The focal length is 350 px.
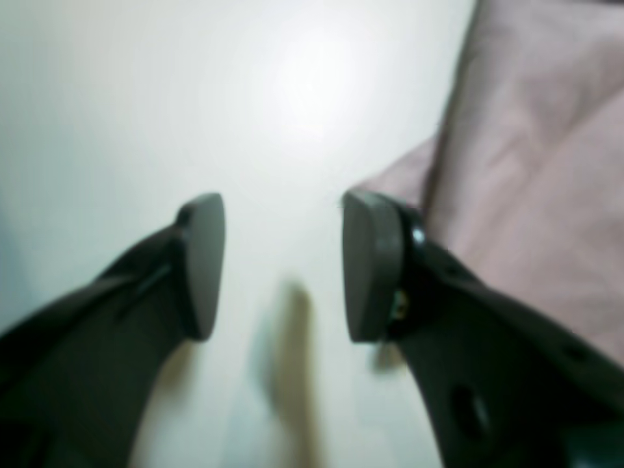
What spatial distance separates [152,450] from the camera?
0.15 metres

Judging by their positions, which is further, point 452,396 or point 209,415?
point 209,415

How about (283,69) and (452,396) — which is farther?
(283,69)

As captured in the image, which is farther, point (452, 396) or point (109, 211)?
point (109, 211)

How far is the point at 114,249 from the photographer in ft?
0.48

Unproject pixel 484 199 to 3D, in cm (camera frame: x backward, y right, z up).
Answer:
(-16.9, 7.9, 1.6)

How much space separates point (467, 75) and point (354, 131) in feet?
0.20

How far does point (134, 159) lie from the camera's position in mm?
148

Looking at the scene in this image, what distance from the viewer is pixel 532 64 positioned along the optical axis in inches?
7.11

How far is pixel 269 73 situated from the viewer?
16.0cm

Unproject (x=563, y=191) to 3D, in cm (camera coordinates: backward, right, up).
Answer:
(-18.5, 12.6, 2.1)

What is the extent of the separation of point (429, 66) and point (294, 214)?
9.7 centimetres

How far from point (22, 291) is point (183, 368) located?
0.07 m

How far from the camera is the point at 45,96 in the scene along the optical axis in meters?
0.14

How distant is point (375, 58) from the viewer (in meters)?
0.17

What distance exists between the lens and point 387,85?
169 mm

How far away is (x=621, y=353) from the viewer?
18.6cm

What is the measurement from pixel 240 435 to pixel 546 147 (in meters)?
0.20

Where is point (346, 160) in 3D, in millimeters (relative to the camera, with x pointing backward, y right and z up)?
(-165, 16, 34)

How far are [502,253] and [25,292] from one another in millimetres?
217

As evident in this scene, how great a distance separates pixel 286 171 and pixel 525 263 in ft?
0.41
